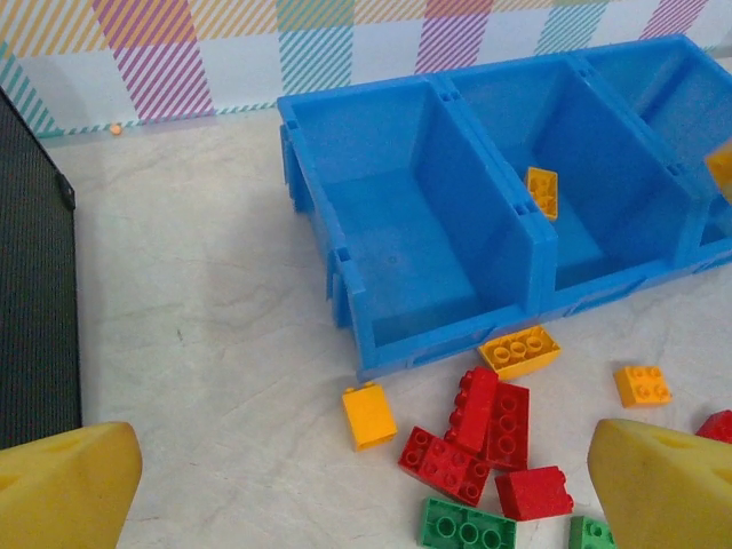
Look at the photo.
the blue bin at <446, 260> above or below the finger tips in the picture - Above.
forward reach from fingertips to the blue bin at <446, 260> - 339 mm.
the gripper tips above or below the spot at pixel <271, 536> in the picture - Above.
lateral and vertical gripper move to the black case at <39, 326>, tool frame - Left: 220 mm / down: 93 mm.
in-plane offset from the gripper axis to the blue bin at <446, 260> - Right: 86 mm / down: 109 mm.
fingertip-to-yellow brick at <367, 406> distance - 253 mm.
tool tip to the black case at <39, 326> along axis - 192 mm.
